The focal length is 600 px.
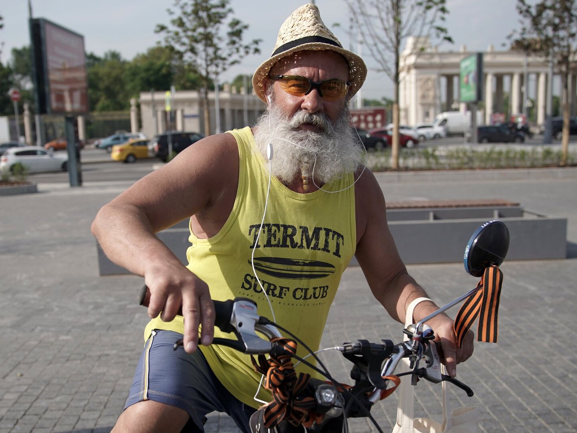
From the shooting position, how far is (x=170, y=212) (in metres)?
1.85

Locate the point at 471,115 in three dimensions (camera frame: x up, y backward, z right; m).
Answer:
(6.61, -38.55, 11.96)

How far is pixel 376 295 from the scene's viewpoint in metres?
2.34

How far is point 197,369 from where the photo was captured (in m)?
1.89

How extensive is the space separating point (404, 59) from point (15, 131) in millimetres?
49977

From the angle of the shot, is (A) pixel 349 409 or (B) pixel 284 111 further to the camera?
(B) pixel 284 111

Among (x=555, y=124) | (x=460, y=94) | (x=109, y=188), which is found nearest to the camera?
(x=109, y=188)

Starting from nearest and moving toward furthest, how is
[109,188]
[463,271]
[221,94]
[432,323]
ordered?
[432,323] → [463,271] → [109,188] → [221,94]

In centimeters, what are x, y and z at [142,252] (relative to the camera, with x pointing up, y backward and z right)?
(-9, -152, -36)

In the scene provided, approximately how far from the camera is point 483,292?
1789 mm

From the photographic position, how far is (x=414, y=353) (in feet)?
5.84

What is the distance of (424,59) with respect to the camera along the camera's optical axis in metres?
77.3

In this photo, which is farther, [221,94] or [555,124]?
[221,94]

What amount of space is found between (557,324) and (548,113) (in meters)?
38.0

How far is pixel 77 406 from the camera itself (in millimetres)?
3966

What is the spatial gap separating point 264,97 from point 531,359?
3321 mm

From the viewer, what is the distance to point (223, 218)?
2027 mm

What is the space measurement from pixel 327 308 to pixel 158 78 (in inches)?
3174

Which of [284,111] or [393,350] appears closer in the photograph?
[393,350]

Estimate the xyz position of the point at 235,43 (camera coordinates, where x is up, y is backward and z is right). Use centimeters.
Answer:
(722, -2515, -221)

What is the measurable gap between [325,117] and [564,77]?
22138 millimetres

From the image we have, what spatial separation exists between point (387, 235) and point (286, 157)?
1.75 ft

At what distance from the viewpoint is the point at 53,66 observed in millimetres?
18783
